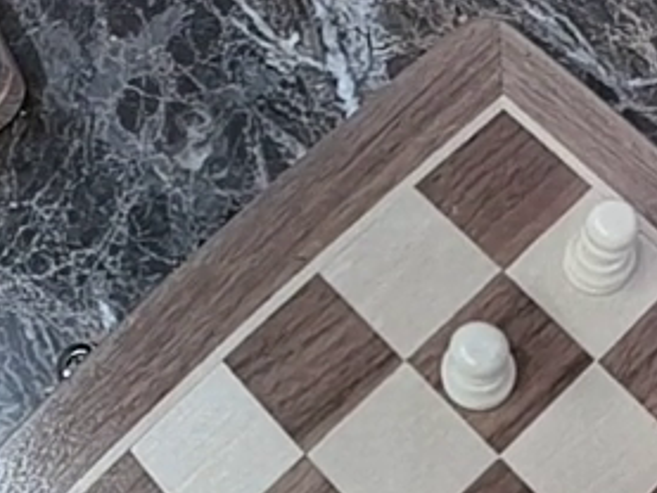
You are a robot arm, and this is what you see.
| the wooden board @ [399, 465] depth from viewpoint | 17.3 cm |
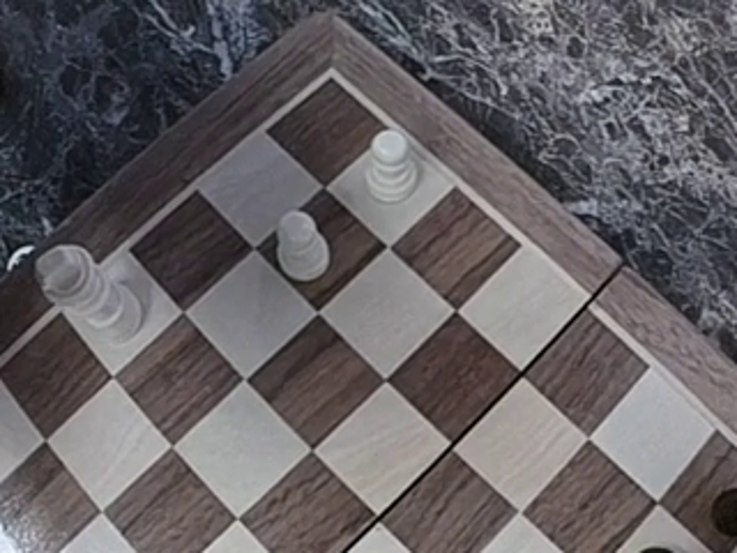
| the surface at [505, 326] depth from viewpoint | 24.2 cm |
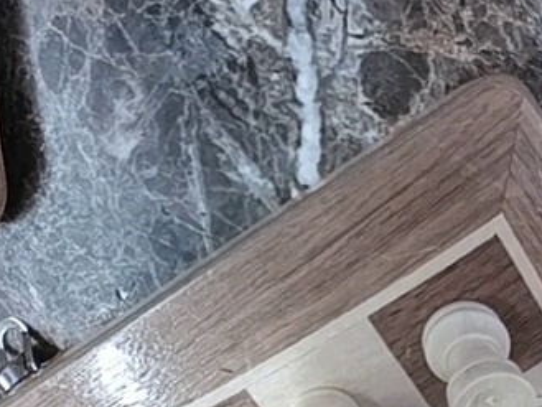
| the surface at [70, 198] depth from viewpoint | 14.3 cm |
